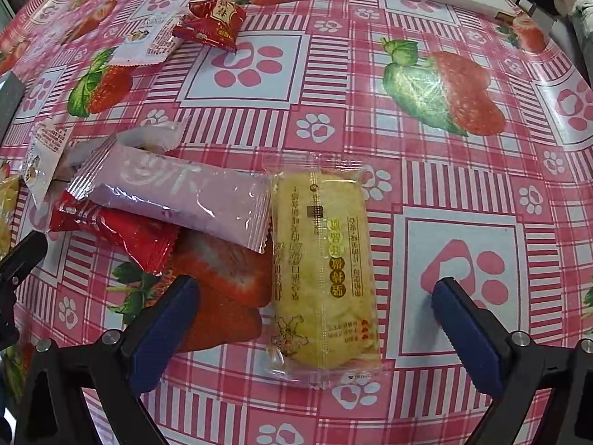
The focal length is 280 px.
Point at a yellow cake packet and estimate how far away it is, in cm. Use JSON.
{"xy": [326, 310], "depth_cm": 9.6}
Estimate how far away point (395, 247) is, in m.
0.118
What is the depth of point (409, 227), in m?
0.121
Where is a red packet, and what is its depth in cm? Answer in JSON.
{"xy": [212, 24], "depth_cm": 14.1}
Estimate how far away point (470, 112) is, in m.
0.146
